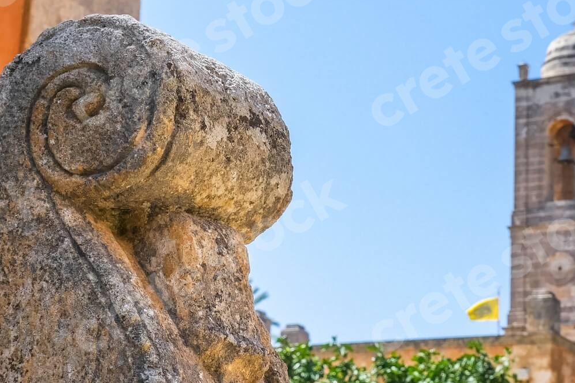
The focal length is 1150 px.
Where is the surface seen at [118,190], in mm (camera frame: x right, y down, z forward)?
(-237, 0, 1622)

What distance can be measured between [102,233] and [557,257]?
1062 inches

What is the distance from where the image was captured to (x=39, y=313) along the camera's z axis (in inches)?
62.5

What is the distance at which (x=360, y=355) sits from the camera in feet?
43.6

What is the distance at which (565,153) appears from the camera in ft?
92.3

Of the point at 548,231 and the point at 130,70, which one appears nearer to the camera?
the point at 130,70

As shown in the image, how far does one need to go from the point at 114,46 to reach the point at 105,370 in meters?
0.46

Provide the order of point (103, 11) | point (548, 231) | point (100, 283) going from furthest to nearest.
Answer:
point (548, 231) > point (103, 11) > point (100, 283)

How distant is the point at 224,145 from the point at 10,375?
0.44 m

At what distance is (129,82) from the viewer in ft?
5.31

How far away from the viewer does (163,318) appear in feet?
5.17

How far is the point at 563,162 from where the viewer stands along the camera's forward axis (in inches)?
1116

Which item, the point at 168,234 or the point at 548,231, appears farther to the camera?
the point at 548,231

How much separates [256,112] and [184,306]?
12.6 inches

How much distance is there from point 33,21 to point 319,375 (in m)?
3.14

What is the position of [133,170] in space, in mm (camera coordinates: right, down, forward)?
(-212, -29, 1593)

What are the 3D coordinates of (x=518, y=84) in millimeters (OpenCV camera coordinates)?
(5675, -2628, 28291)

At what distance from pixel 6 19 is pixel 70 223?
13.5 ft

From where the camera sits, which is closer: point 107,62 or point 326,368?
point 107,62

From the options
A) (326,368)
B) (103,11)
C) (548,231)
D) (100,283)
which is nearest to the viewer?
(100,283)

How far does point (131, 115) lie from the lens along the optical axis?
1.60 metres

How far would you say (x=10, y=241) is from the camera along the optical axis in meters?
1.65

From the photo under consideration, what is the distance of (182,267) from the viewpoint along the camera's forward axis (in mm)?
1663
